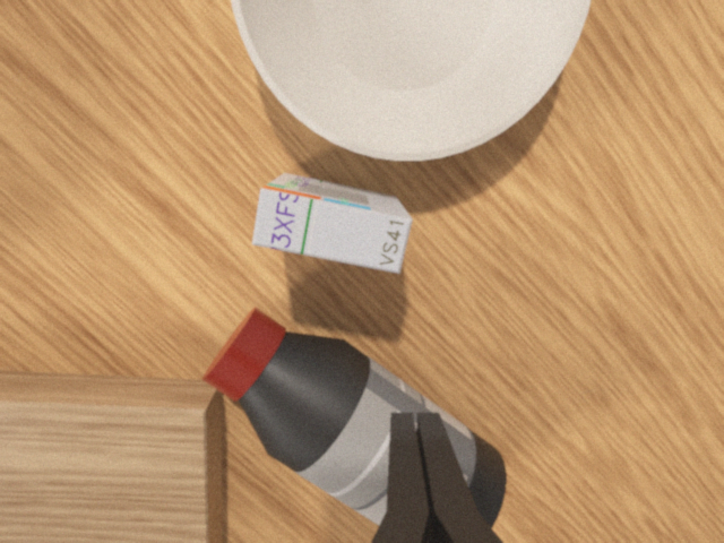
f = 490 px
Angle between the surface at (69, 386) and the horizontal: 90 deg
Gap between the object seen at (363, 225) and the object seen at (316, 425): 1 in
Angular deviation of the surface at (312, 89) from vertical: 41 deg
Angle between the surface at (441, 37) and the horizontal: 0 deg
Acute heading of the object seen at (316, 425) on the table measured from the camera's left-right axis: 38 deg
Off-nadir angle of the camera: 16 deg
